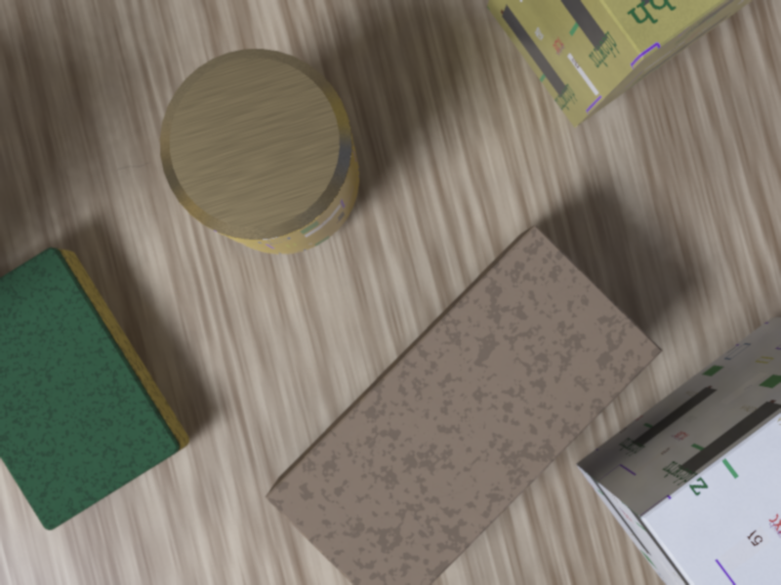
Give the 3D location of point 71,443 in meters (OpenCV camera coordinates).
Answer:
(-0.128, 0.061, 0.558)

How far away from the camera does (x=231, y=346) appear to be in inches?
23.32

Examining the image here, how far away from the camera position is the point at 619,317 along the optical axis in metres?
0.527

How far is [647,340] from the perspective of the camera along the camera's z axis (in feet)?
1.729

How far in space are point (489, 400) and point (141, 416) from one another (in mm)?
142

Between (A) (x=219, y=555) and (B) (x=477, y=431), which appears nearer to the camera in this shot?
(B) (x=477, y=431)

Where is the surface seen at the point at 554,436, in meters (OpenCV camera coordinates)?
(0.062, 0.055, 0.527)

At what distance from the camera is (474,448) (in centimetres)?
52.6

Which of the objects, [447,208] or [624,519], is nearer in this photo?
[624,519]

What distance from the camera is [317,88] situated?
47.2cm

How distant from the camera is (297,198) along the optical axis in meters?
0.471

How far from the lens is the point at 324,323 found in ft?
1.944

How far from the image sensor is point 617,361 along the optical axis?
0.527 m

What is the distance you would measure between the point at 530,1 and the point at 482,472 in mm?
178

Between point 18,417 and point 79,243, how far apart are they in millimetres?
81

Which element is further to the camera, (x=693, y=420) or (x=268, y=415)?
(x=268, y=415)

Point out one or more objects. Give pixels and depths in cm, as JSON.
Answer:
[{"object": "box", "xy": [464, 418], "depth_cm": 52.7}, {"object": "sponge", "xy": [73, 392], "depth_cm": 55.8}]

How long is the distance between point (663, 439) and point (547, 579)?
0.105 metres
